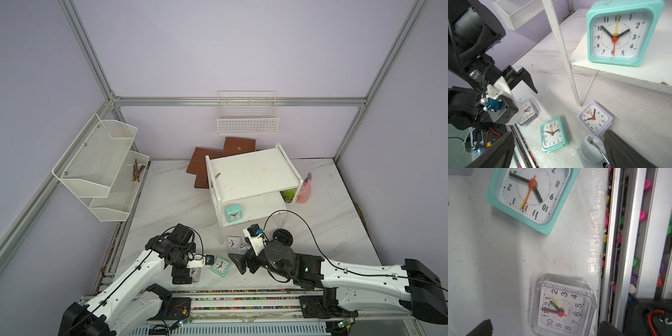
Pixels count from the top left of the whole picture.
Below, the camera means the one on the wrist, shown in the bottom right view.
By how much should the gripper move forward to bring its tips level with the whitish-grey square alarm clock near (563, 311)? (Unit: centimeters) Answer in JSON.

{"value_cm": 2.7}

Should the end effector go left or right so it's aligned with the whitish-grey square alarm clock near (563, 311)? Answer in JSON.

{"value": "right"}

